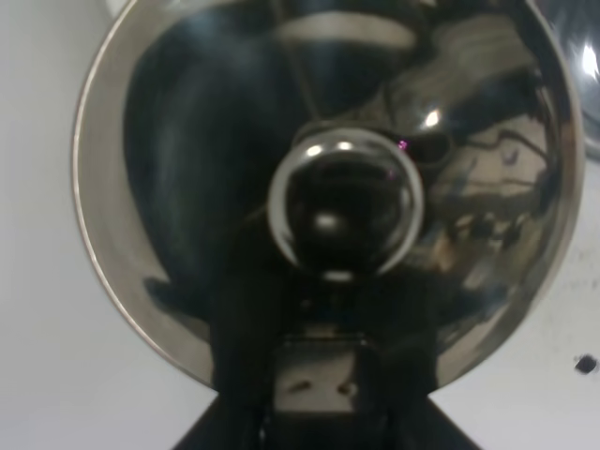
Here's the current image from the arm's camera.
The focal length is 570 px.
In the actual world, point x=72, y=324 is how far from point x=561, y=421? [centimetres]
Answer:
Roughly 26.1 centimetres
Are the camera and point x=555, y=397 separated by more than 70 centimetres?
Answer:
No
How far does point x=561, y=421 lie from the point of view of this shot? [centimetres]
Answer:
Roughly 29.3 centimetres
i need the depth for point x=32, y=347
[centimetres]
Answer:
Roughly 29.6 centimetres
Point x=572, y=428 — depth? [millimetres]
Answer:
Roughly 290 millimetres
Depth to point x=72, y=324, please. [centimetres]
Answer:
Roughly 31.0 centimetres
